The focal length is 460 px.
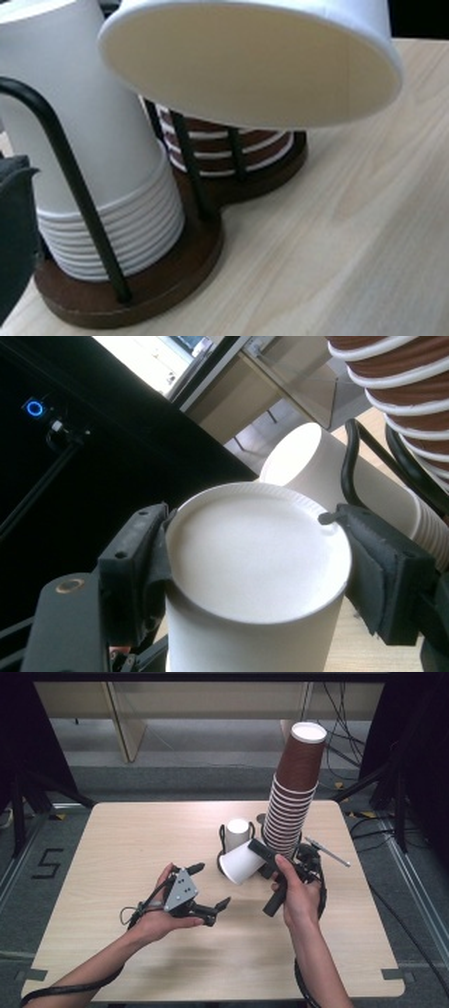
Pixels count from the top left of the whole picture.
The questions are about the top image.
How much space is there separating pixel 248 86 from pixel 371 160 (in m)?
0.20

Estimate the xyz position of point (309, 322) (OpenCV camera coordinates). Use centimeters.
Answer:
(3.8, 6.8, 21.0)

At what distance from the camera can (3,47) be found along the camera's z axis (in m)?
0.18

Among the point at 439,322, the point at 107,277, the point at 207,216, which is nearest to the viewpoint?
the point at 439,322

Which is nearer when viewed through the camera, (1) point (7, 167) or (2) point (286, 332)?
(1) point (7, 167)

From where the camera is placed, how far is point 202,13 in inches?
3.79

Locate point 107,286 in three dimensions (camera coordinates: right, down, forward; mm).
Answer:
(-59, 59, 235)

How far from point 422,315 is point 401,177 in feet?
0.33

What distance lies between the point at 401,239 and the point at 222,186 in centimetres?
10.6

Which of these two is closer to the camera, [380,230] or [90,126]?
[90,126]

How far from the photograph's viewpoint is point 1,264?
76 millimetres

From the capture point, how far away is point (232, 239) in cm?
26.3

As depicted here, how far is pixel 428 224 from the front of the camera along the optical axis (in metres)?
0.24

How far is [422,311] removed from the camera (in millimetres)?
204

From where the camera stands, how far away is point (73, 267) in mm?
236

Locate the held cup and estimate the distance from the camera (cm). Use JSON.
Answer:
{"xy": [262, 7], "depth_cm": 9.1}

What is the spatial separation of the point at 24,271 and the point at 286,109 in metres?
0.08

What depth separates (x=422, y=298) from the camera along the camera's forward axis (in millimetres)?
209
